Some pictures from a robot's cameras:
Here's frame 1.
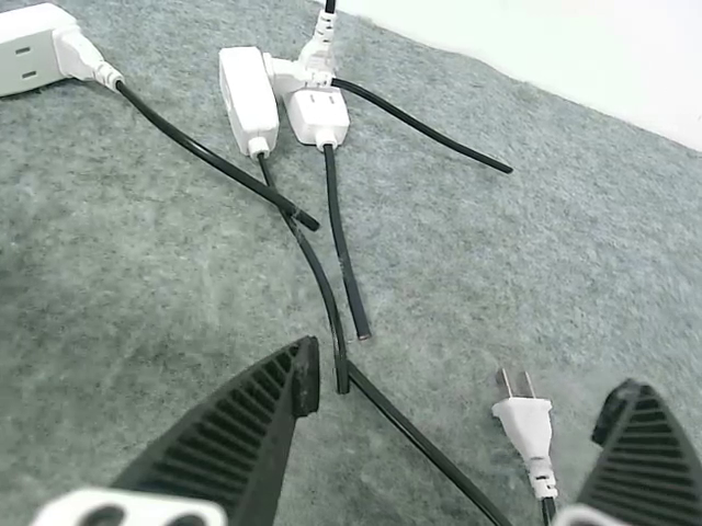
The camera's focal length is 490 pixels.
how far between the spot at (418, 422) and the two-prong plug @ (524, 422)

That's roughly 0.041 m.

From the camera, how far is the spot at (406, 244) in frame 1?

About 0.243 m from the camera.

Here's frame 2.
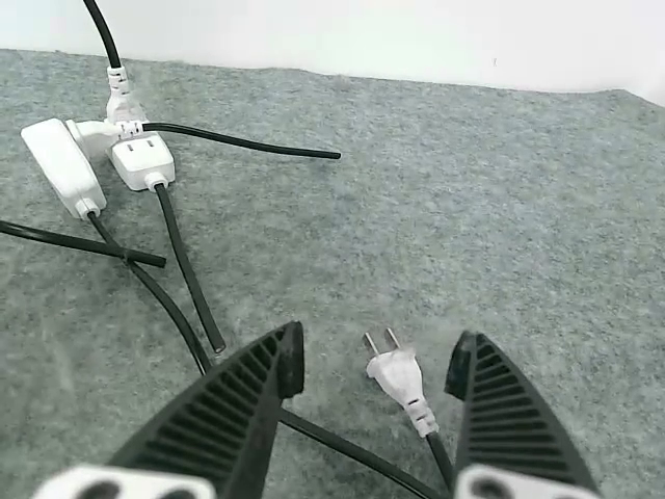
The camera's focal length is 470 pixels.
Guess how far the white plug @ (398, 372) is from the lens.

About 0.199 m.

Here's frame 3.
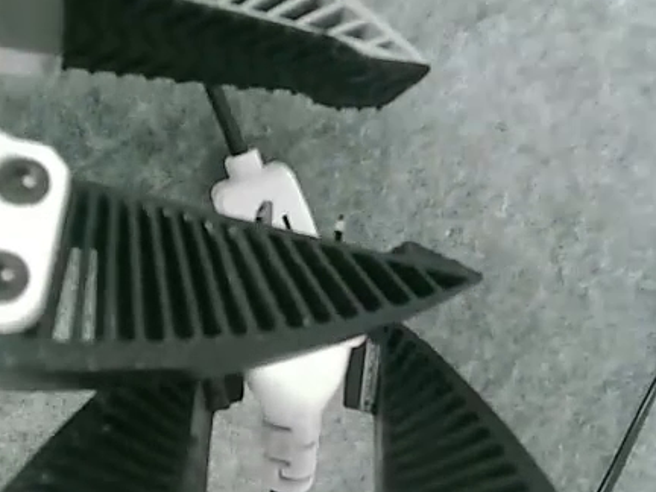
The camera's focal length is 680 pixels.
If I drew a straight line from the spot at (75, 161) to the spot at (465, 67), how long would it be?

My estimate is 0.143 m.

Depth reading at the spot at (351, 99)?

Maybe 0.113 m.

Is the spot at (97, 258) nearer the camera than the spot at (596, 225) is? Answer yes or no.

yes

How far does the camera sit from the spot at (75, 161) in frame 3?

The spot at (75, 161) in frame 3 sits about 0.233 m away.

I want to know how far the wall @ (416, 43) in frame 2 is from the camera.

Roughly 0.397 m.

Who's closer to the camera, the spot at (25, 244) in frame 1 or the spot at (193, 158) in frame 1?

The spot at (25, 244) in frame 1, I think.

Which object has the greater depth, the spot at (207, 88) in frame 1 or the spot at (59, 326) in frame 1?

My answer is the spot at (207, 88) in frame 1.

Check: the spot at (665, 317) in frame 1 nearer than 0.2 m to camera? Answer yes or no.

no

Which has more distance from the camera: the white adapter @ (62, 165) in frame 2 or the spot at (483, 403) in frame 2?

The more distant is the white adapter @ (62, 165) in frame 2.

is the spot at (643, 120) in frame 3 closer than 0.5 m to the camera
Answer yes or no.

yes

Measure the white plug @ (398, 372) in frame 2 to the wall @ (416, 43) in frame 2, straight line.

~0.303 m

